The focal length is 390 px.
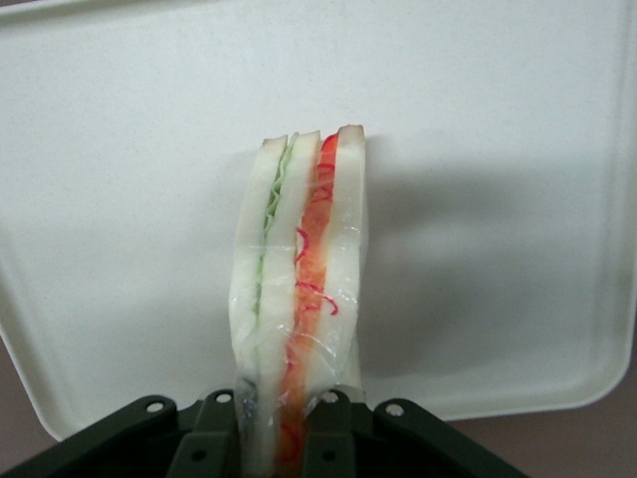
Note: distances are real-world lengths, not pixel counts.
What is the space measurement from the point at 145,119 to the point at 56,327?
0.15 meters

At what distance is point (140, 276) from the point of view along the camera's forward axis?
23.1 centimetres

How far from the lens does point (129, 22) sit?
188 millimetres

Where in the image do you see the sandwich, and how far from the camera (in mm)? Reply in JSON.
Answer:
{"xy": [299, 289], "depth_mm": 121}

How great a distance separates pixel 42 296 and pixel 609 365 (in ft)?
1.16

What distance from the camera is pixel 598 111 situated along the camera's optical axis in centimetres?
19.2

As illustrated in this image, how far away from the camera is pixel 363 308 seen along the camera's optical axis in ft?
0.76

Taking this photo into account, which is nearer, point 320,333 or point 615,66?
point 320,333

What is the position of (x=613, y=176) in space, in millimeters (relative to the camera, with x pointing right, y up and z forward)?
(153, 35, 201)

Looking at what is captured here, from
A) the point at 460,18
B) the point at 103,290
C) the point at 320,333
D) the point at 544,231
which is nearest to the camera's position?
the point at 320,333

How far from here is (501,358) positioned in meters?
0.24

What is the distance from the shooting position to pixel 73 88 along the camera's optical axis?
0.20m

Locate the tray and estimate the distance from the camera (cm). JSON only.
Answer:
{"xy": [498, 129], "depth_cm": 19.7}

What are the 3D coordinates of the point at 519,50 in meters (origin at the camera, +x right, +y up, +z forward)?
(0.095, 0.094, 0.185)

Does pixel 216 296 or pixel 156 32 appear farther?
pixel 216 296

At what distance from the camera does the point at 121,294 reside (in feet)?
0.77

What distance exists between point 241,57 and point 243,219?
0.10 m

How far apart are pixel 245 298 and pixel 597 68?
0.20m

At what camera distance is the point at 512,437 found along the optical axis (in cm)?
25.7
